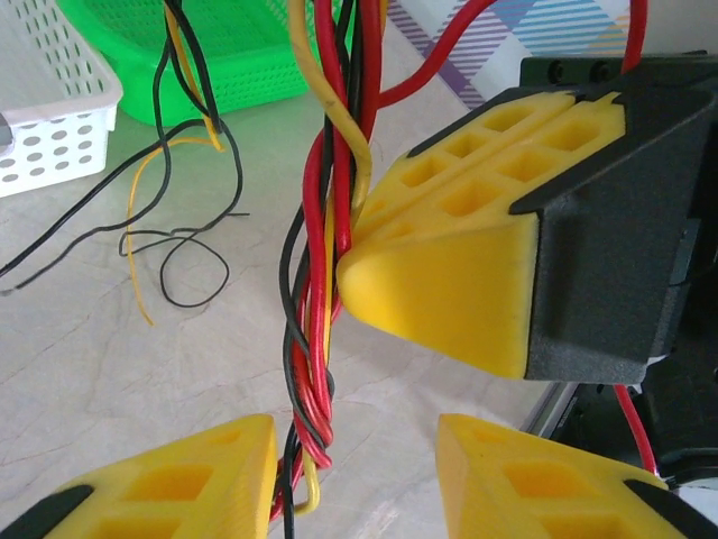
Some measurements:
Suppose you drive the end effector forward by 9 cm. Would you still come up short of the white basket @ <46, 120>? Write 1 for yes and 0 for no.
1
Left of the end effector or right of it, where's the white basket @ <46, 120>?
left
